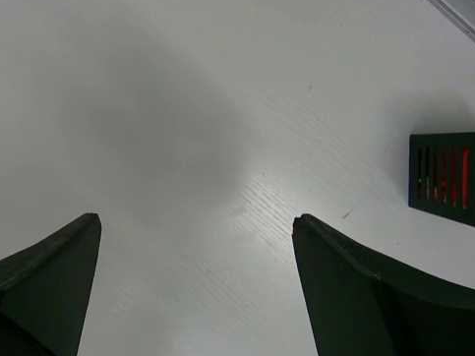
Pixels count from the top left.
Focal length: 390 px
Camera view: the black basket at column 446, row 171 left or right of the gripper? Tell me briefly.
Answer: From what I can see, right.
